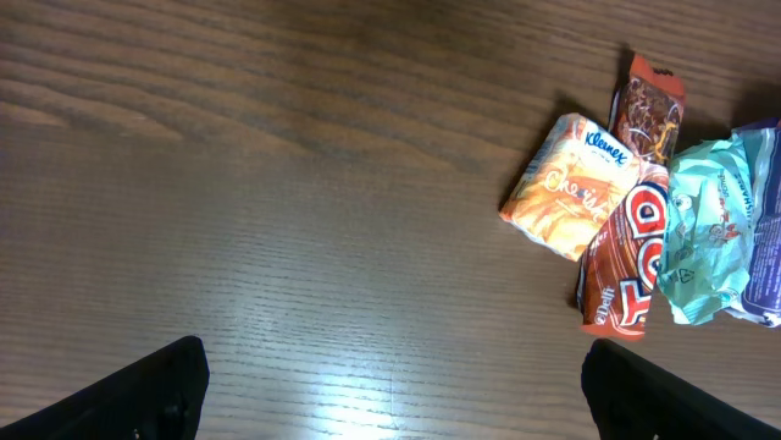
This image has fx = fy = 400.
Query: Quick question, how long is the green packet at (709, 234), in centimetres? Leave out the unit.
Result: 11.1
